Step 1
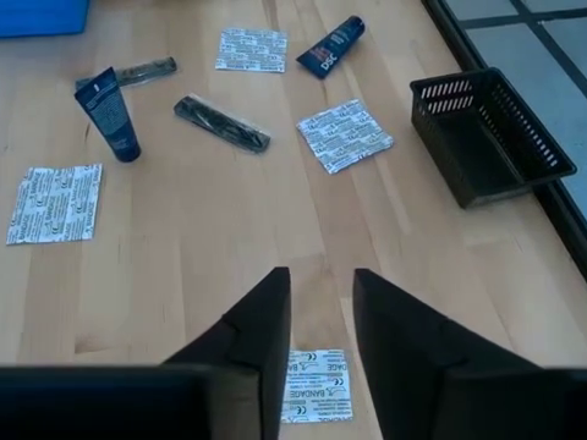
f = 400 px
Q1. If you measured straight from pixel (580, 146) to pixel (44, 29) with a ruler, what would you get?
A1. Approximately 179.7 cm.

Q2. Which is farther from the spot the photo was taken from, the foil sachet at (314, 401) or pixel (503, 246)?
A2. Pixel (503, 246) is further away.

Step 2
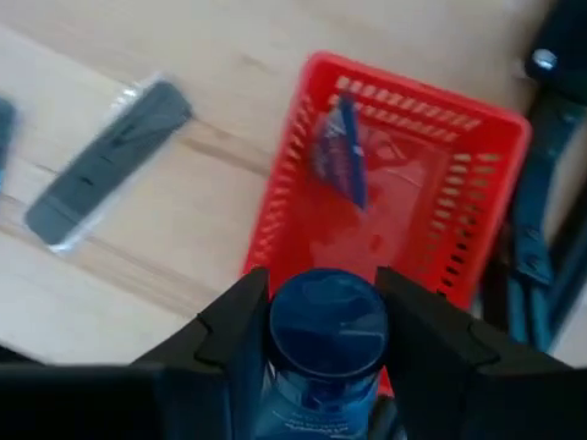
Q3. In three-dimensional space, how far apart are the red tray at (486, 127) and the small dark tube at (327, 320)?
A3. approx 16.1 cm

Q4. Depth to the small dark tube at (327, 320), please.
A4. The small dark tube at (327, 320) sits about 8.7 cm away.

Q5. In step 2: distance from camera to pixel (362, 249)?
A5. About 25.4 cm.

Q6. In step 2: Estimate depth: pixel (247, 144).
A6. I'd say 24.5 cm.

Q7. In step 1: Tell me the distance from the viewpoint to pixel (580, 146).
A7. About 156.6 cm from the camera.

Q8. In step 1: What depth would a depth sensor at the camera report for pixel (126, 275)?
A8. Depth: 37.2 cm.

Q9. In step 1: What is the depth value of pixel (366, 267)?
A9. It's 38.6 cm away.

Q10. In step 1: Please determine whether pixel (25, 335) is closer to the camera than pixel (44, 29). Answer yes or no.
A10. yes

